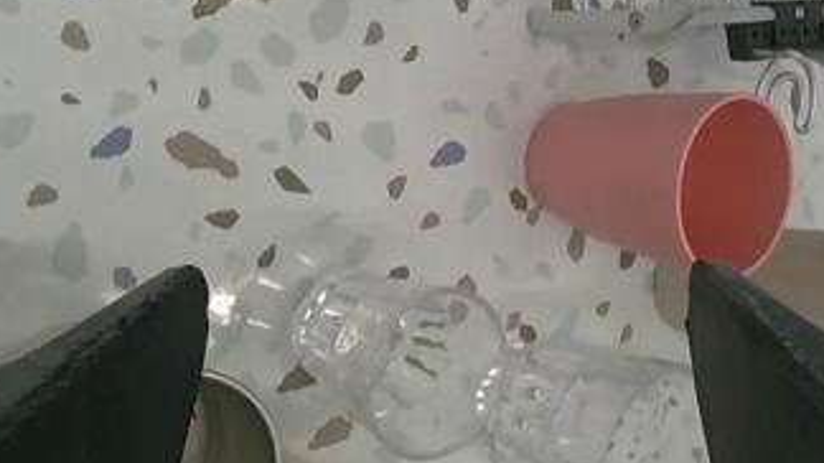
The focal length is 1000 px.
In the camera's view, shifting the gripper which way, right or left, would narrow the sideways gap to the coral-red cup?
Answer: right
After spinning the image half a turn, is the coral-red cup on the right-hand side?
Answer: no
